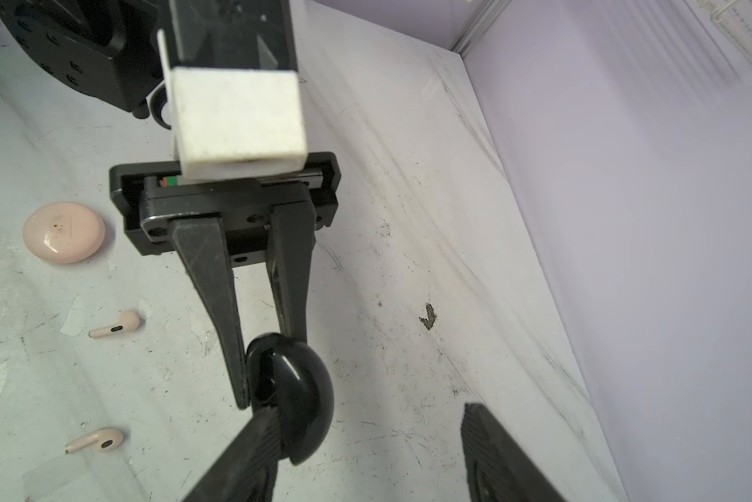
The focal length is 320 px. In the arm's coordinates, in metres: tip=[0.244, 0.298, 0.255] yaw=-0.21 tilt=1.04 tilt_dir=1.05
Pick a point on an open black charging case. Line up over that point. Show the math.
Open black charging case: pixel (300, 397)
Spot straight below the gripper: (322, 424)
Error right in the image ~ -0.010 m
Error up in the image ~ 0.009 m
Image right, in the arm's axes = (cos(yaw), sin(yaw)) = (cos(-0.21), sin(-0.21)) = (0.978, -0.208)
Image up, in the arm's axes = (-sin(yaw), cos(yaw)) = (0.208, 0.978)
Move = error right * image right + error up * image up = -0.010 * (0.978, -0.208) + 0.009 * (0.208, 0.978) = (-0.008, 0.011) m
New position = tip + move = (0.244, 0.298) + (-0.008, 0.011) = (0.236, 0.309) m
Length of the move = sqrt((-0.008)**2 + 0.011**2) = 0.014 m
Lined up before the move (within 0.02 m)? 0.014 < 0.02, so yes
